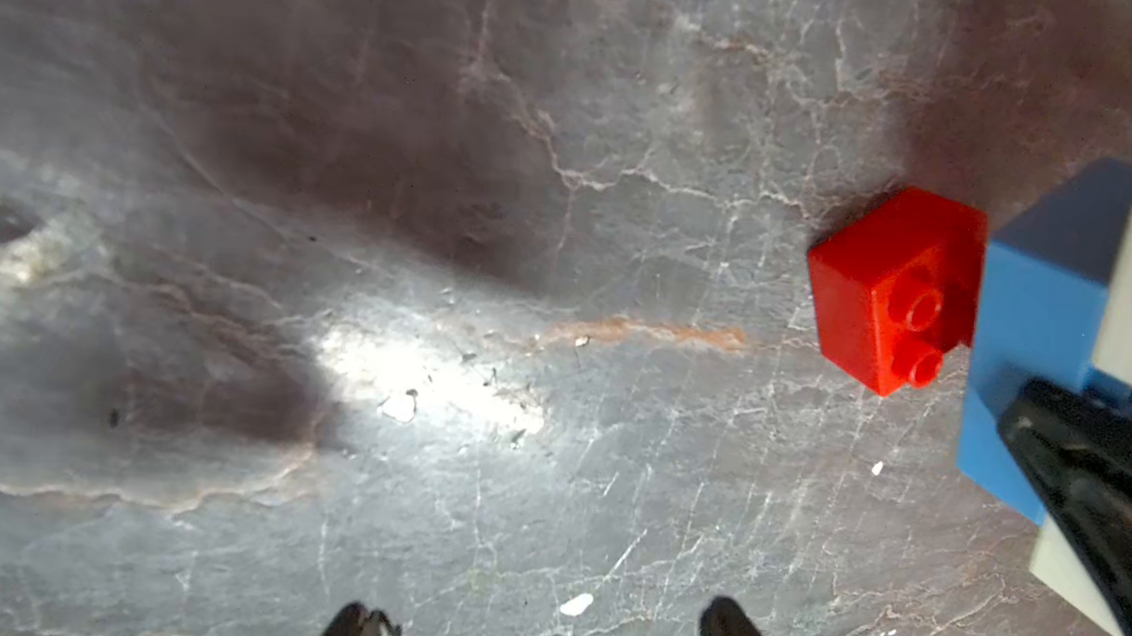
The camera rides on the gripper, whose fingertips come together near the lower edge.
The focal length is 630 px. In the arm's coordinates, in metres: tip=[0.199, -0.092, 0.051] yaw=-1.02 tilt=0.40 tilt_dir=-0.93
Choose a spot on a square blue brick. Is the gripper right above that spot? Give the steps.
Square blue brick: pixel (1055, 249)
Where the gripper would land: (462, 461)
Error right in the picture ≈ 0.094 m
Error up in the picture ≈ 0.046 m
Picture right, in the arm's axes = (cos(yaw), sin(yaw)) = (cos(-1.02), sin(-1.02)) = (0.523, -0.852)
Picture up, in the arm's axes = (-sin(yaw), cos(yaw)) = (0.852, 0.523)
Move = error right × picture right + error up × picture up = 0.094 × (0.523, -0.852) + 0.046 × (0.852, 0.523) = (0.088, -0.056) m
Goal = tip + move = (0.199, -0.092) + (0.088, -0.056) = (0.287, -0.148) m
Distance to move = √(0.088² + (-0.056)²) = 0.104 m
Lined up (within 0.02 m)? 0.104 ≥ 0.02, so no
